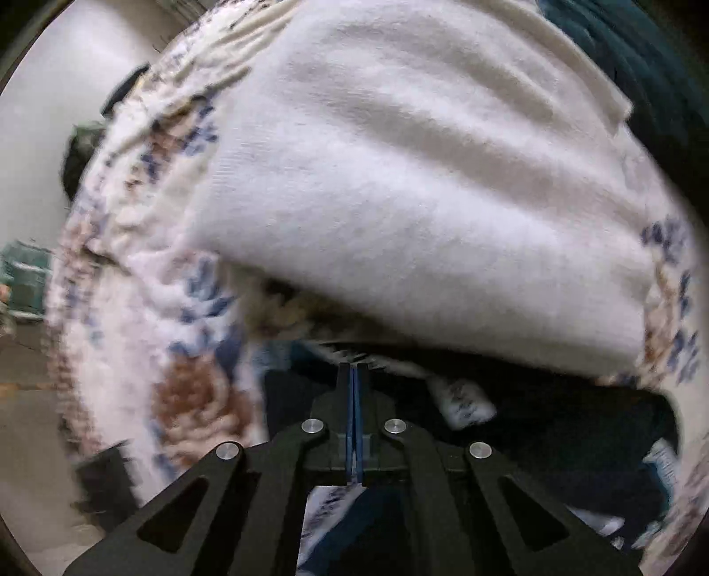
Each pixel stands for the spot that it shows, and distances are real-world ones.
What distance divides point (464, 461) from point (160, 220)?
336 millimetres

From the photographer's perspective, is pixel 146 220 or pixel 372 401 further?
pixel 146 220

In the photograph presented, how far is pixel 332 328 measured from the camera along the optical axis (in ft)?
0.587

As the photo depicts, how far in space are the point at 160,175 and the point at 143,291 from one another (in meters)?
0.145

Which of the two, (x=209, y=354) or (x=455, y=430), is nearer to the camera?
(x=455, y=430)

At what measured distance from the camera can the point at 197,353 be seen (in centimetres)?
21.1

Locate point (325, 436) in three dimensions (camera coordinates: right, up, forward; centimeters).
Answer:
(-1.0, -4.2, 7.4)

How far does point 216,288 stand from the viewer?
0.688ft

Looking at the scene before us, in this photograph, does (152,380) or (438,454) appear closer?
(438,454)

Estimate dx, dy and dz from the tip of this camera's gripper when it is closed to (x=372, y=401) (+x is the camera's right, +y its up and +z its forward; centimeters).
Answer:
(0.5, 0.0, -3.8)

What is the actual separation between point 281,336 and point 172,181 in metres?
0.231

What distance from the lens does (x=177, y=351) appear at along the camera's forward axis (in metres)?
0.217

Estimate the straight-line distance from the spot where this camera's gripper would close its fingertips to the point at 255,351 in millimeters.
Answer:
103

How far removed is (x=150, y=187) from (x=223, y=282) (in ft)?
0.658

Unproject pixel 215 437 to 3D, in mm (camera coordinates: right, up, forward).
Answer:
(-131, -128, 200)

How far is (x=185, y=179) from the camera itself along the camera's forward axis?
22.9cm

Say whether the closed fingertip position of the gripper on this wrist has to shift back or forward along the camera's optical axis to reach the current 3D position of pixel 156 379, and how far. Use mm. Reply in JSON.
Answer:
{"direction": "forward", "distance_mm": 92}

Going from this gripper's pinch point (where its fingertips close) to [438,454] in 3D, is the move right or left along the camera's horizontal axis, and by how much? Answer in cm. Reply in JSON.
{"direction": "right", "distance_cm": 2.2}

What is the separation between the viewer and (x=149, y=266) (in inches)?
9.28

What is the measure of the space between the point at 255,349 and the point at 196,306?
7.9 cm

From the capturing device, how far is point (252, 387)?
19.4 cm

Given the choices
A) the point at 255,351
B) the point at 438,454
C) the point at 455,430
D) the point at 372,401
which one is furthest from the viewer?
the point at 255,351

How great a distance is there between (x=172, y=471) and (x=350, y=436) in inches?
11.81

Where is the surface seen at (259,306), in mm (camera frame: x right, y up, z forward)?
(-75, -6, 197)

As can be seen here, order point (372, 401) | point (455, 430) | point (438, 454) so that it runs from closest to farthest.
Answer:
point (438, 454) < point (372, 401) < point (455, 430)

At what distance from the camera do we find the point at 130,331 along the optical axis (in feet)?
0.779

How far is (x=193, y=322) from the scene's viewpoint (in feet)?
0.704
